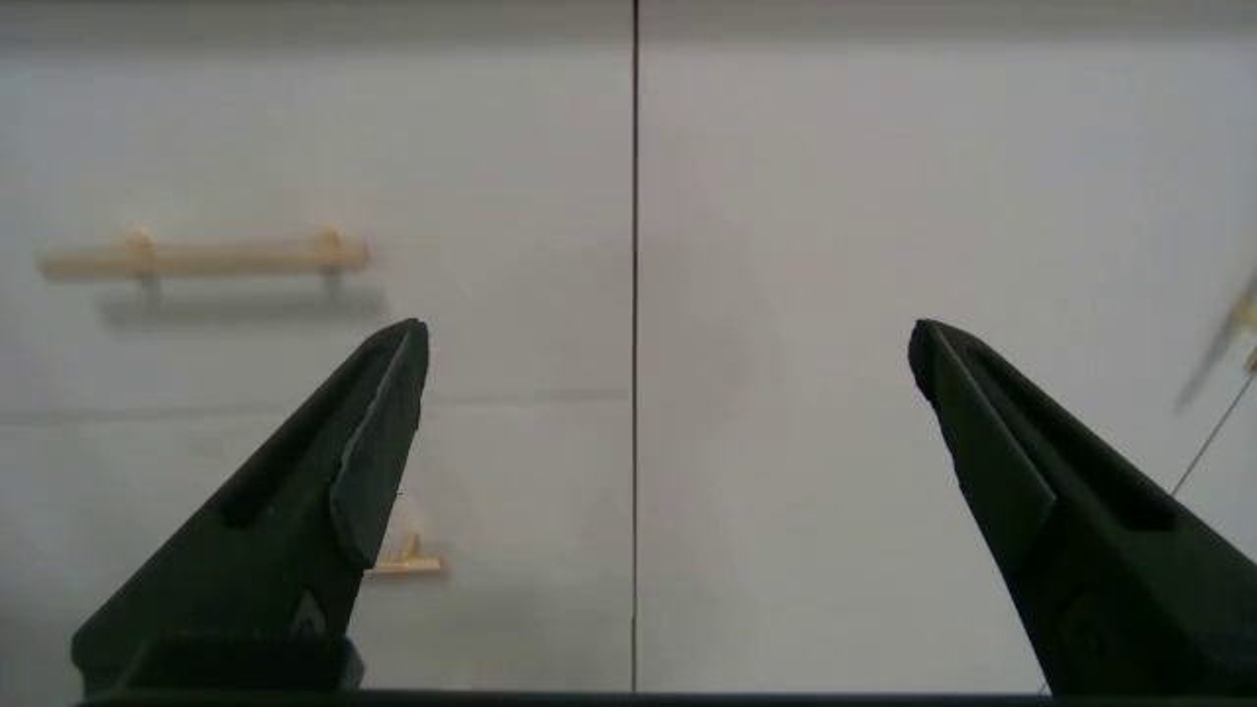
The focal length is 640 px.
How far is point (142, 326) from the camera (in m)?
0.331
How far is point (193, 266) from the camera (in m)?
0.308
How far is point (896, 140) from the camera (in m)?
0.311
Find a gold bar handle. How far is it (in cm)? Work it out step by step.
Location: (146, 258)
Endpoints: (39, 259), (363, 247)
Size in pixels = sqrt((363 - 39)^2 + (259 - 247)^2) = 324 px
Physical size ≈ 15.0 cm
Depth = focal length * physical size / size in pixels = 640 * 15.0 / 324 = 29.6 cm
